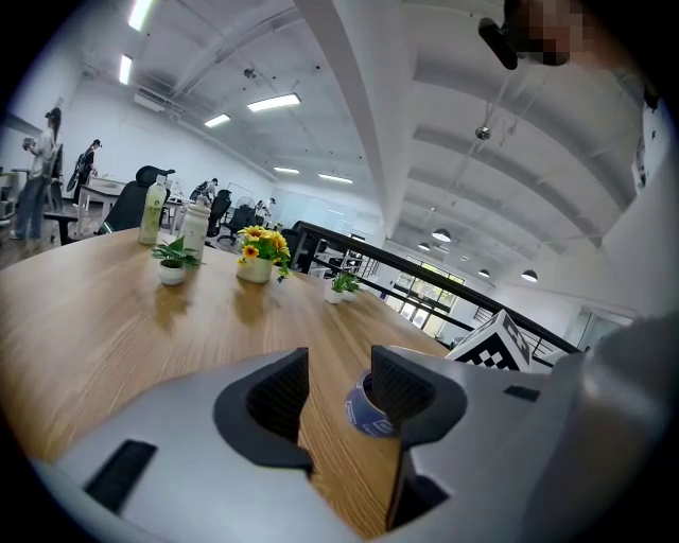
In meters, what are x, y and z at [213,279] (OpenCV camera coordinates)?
(-0.332, 0.021, 0.360)

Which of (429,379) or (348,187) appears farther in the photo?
(348,187)

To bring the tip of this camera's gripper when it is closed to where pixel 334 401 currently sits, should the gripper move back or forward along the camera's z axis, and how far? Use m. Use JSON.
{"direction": "forward", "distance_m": 0.079}

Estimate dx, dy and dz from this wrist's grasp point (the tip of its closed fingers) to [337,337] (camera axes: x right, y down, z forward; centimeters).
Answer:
(-1.2, 10.1, 24.8)

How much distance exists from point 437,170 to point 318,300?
14.534 ft

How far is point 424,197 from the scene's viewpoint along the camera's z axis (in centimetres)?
433.9

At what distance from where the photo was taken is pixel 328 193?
5.437 m

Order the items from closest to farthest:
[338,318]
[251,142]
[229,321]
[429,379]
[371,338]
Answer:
1. [429,379]
2. [229,321]
3. [371,338]
4. [338,318]
5. [251,142]

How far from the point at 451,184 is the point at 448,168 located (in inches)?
24.22

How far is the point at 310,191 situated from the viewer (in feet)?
18.052

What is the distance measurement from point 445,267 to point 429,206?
253.7 centimetres

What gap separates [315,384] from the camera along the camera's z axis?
20.7 centimetres

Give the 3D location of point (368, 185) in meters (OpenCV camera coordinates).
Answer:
(0.952, -2.849, 4.849)

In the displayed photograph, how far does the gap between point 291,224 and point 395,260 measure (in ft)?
16.391

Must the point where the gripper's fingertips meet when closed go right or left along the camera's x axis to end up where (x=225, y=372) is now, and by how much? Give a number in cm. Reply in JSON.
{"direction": "left", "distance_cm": 6.7}

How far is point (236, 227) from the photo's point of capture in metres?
3.421

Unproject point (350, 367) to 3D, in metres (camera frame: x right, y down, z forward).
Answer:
(0.020, 0.179, 0.272)

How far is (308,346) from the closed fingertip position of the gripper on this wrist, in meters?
0.211

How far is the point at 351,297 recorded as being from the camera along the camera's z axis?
625mm

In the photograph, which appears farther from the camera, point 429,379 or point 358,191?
point 358,191

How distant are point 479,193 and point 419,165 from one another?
1.736 m

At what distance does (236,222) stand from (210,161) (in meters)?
2.462

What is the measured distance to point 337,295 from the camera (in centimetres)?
54.5

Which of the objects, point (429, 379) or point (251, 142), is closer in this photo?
point (429, 379)

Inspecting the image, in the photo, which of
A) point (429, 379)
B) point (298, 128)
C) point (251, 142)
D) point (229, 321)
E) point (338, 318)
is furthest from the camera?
point (251, 142)

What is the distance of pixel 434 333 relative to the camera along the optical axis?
16.388ft

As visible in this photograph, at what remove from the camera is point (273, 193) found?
535.3cm
